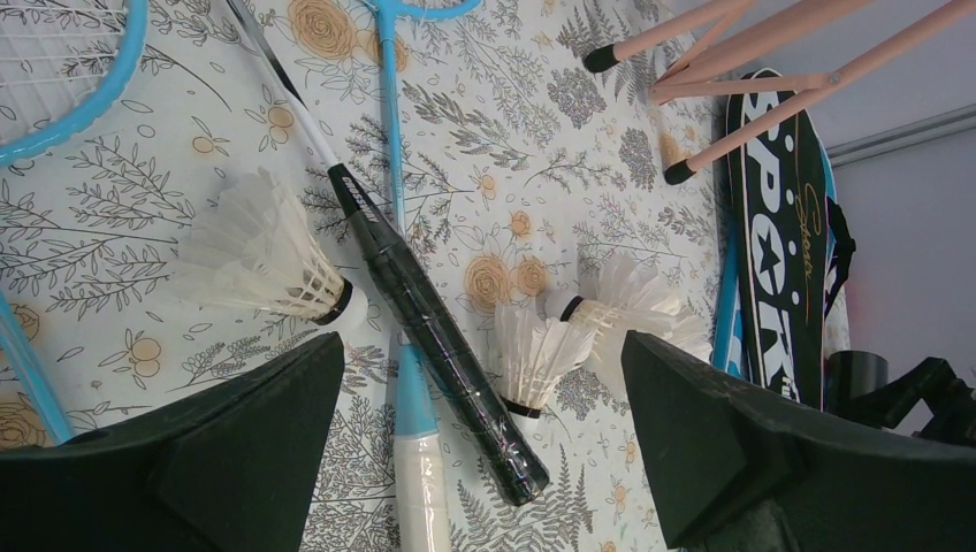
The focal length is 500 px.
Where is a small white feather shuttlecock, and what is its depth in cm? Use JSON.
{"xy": [252, 263], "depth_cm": 18.6}
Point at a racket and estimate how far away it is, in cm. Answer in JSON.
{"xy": [73, 40], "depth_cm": 20.6}
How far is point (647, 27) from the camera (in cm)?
51.7
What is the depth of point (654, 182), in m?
0.478
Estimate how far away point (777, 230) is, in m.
0.584
